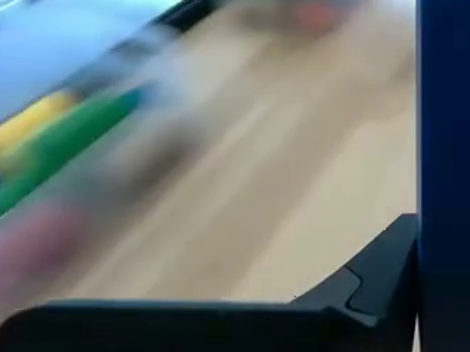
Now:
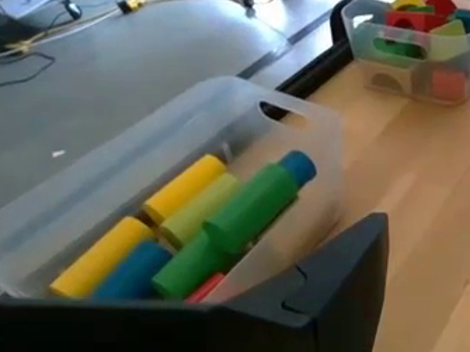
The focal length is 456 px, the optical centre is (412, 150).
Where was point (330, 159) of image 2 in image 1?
[165, 82]
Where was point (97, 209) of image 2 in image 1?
out of view
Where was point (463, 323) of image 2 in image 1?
[296, 225]
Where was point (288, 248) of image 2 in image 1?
[119, 171]
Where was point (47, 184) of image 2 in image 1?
out of view
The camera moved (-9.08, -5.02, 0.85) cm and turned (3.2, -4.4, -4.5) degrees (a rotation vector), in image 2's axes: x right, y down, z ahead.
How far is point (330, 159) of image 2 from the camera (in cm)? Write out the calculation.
In image 1: (165, 82)
Lens distortion: small
Corrected for the turn = (165, 82) rotated by (-3.2, 4.4, 4.5) degrees = (215, 93)
Parallax in x = 215 - 330 = -115 px
Pixels from centre = 215 - 412 = -197 px
Depth = (focal length * move right - pixels from centre * move ahead) / parallax = (456 * (-9.08) - (-197) * 0.85) / (-115) = (-4140.48 - (-167.45)) / (-115) = -3973.03 / (-115) = 34.5 cm
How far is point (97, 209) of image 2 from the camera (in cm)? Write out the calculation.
In image 1: out of view, so can't triangulate
Depth ~ 31.8 cm
